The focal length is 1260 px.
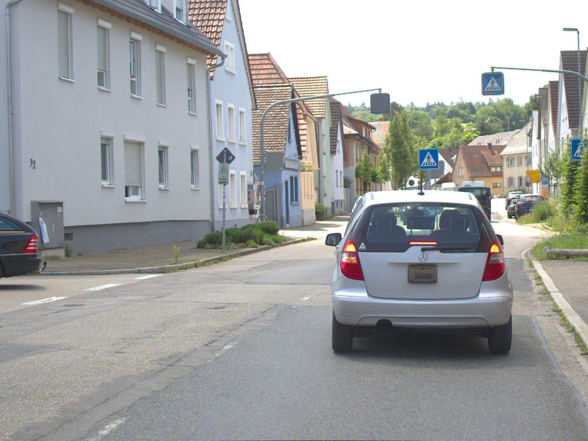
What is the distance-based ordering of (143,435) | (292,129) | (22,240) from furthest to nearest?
(292,129), (22,240), (143,435)

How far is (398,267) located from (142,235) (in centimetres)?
2491

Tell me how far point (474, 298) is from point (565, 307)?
6.01 meters

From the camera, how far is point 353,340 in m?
12.1

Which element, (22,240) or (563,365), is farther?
(22,240)

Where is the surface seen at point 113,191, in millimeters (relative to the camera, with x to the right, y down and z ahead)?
(-4785, -771, 33421)

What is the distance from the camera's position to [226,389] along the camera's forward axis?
403 inches

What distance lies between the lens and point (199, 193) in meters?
41.4

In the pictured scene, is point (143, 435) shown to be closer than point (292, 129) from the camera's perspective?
Yes

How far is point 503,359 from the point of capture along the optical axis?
12.0 meters

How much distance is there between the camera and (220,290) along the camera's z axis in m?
20.7

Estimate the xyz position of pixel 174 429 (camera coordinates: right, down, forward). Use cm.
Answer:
(-80, 140, 853)

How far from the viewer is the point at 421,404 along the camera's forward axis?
9525 millimetres

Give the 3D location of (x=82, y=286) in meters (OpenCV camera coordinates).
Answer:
(-3.75, 1.16, 22.41)

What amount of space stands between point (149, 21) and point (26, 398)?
27095 millimetres

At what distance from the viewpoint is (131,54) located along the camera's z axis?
35109 mm

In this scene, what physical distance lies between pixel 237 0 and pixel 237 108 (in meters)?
4.01

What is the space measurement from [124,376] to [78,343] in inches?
95.1

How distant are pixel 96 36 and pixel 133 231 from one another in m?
5.82

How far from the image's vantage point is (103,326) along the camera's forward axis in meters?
15.0

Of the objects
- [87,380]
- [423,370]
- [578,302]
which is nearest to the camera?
[87,380]

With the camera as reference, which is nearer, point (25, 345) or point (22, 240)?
point (25, 345)

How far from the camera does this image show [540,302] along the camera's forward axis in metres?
18.4
